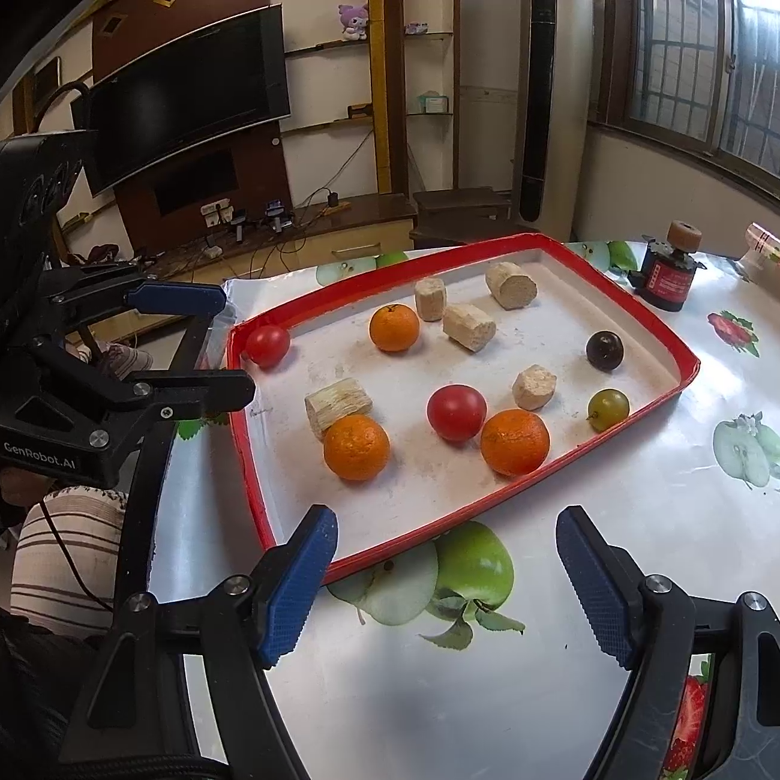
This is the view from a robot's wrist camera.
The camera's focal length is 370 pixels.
What is the longest dimension of the chunk at (466, 323)? Roughly is fine. Answer in a sentence.
Answer:
Along its longest axis, the chunk at (466, 323) measures 38 mm.
The chunk at (466, 323) width? Roughly is fine. Answer in a sentence.
Answer:
Measured across, the chunk at (466, 323) comes to 27 mm.
Which sits further from the lens, the green fruit at (609, 404) or the chunk at (466, 323)? Answer in a sentence.
Answer:
Comparing the green fruit at (609, 404) and the chunk at (466, 323), the more distant object is the chunk.
